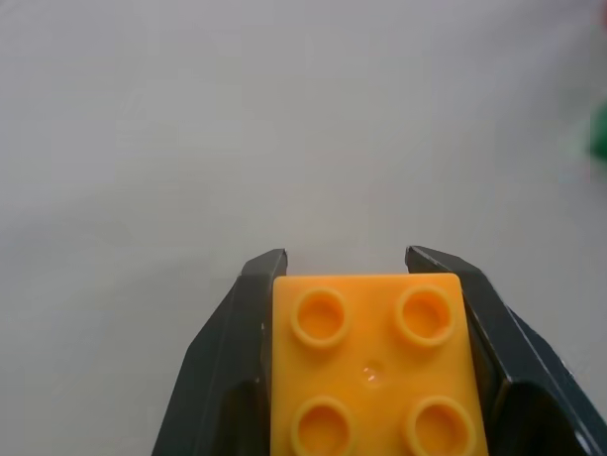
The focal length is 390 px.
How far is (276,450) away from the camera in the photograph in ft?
0.20

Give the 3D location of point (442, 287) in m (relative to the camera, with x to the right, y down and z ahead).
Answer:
(0.025, 0.011, 0.071)

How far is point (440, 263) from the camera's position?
0.08 meters

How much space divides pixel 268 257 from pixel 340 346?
0.107 feet

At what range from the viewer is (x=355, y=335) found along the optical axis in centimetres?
6.7

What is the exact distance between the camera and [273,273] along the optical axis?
80 millimetres

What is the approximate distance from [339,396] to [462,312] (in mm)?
26

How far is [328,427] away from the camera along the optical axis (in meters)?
0.06

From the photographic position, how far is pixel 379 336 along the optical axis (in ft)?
0.22

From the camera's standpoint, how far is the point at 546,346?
0.06 metres

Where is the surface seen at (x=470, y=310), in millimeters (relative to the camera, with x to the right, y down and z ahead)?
(30, 15, 69)

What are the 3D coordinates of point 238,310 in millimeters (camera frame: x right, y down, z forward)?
(-12, 15, 69)

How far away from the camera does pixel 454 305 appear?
66mm

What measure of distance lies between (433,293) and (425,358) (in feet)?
0.04

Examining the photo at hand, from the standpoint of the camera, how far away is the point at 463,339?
0.07 meters

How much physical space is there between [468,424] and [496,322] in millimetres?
18

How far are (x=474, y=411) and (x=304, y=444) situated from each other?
0.03m
